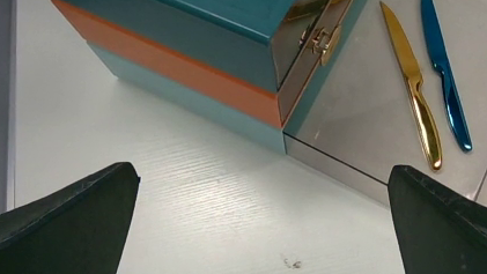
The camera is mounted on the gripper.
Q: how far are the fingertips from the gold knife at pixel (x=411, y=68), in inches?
~15.8 in
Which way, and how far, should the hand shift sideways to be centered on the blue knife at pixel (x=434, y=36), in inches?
right by 7.3 in
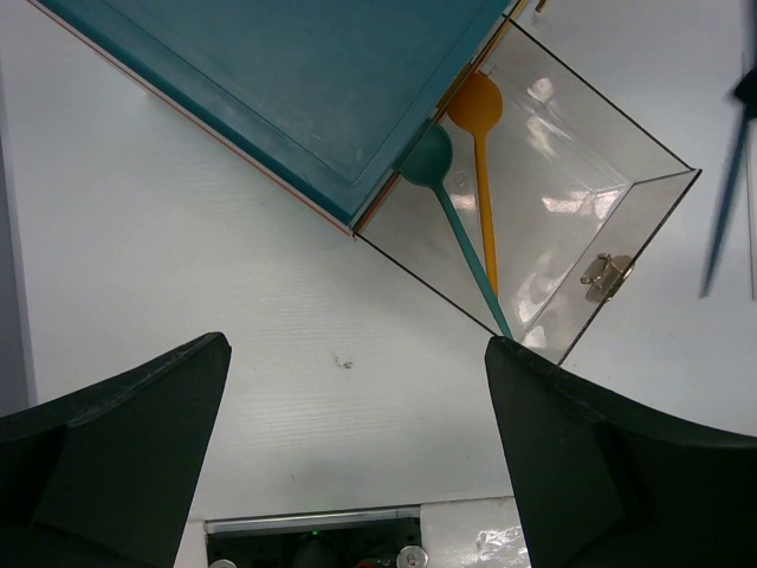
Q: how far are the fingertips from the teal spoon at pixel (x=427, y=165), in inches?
~7.7 in
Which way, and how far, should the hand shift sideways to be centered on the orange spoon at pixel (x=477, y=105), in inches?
right by 3.0 in
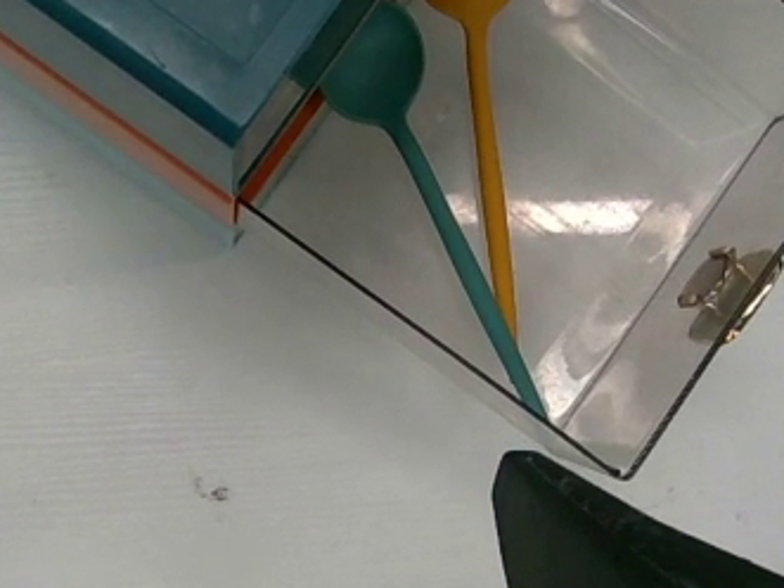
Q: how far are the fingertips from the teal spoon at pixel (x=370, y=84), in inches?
~8.3 in
